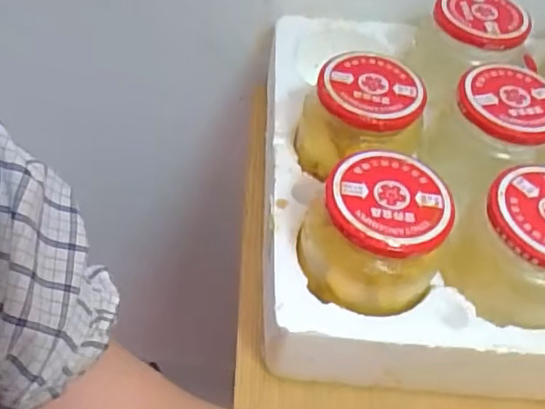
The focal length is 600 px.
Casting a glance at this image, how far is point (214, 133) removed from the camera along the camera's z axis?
588 millimetres

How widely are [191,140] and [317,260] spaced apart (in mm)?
271

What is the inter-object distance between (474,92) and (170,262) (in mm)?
400

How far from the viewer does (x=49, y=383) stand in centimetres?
24.8

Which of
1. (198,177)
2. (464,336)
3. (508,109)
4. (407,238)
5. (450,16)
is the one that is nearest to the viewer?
(407,238)

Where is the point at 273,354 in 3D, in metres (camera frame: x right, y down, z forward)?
(0.000, 0.094, 0.386)

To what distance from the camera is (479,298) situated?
0.374m

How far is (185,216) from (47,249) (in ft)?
1.380

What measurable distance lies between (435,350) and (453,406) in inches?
2.78

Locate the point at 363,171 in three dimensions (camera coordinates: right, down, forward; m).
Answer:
(0.052, -0.020, 0.352)

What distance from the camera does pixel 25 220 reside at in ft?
0.723

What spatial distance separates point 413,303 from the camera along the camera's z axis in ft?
1.206

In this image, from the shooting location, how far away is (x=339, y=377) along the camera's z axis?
0.396 meters

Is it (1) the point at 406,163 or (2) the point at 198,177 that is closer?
(1) the point at 406,163

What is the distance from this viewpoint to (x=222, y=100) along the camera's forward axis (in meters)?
0.562

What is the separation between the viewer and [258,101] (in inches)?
22.07

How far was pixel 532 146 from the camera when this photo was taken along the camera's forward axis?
39.9 centimetres

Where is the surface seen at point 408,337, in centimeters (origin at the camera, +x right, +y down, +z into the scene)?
(7.7, 7.6, 35.6)

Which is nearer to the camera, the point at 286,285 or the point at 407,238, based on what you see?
the point at 407,238

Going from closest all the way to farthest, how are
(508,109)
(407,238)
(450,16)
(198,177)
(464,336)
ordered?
(407,238), (464,336), (508,109), (450,16), (198,177)

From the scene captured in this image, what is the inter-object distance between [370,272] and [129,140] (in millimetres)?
333

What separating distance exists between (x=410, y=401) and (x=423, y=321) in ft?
0.242
